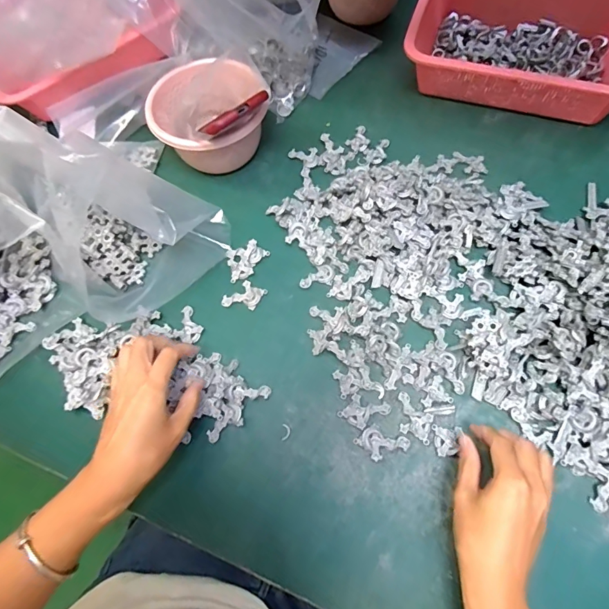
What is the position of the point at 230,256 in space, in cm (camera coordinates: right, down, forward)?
(-8.9, -5.9, 50.4)

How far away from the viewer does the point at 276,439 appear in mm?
425

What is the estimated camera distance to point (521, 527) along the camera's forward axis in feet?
1.037

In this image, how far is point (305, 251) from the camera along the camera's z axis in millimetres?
502

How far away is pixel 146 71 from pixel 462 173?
445 millimetres

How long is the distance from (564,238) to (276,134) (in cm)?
39.2

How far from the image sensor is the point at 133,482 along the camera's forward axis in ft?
1.102

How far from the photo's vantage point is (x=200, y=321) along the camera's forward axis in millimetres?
482

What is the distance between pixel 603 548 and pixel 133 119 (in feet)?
2.395

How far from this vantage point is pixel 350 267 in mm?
494

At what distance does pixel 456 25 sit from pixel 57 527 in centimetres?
78.4

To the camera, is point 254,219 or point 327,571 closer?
point 327,571

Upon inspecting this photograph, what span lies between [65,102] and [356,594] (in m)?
0.645

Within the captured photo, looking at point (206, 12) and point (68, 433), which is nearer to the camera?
point (68, 433)

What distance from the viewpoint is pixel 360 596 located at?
0.374 meters

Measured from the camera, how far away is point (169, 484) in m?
0.416

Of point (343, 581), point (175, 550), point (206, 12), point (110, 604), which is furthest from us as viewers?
point (206, 12)

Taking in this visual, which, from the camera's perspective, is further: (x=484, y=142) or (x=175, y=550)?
(x=484, y=142)

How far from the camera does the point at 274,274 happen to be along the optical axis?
1.640 feet

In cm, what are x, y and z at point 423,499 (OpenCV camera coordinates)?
(10.9, 17.7, 39.8)

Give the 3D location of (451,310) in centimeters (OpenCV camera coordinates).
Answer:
(16.0, 0.5, 46.0)

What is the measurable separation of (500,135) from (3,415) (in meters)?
0.679

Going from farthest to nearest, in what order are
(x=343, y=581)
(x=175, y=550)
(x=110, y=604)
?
(x=175, y=550)
(x=110, y=604)
(x=343, y=581)
